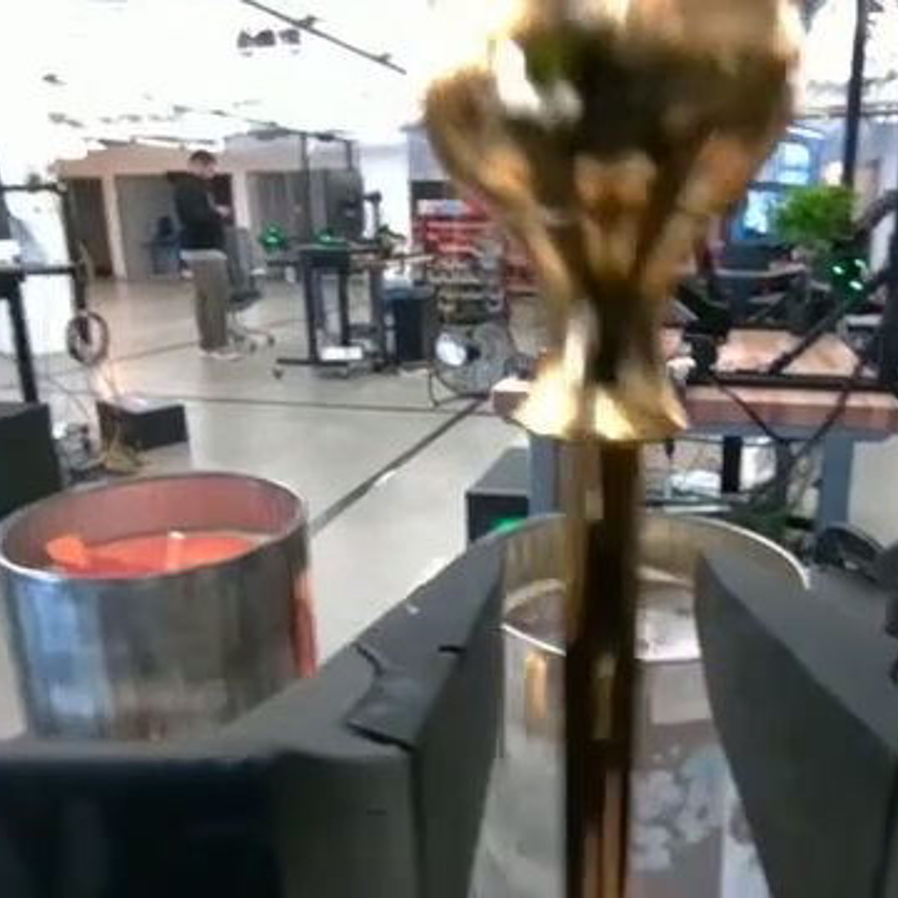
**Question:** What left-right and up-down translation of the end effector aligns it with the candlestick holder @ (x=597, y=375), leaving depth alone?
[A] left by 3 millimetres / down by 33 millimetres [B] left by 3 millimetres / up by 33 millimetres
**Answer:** [B]

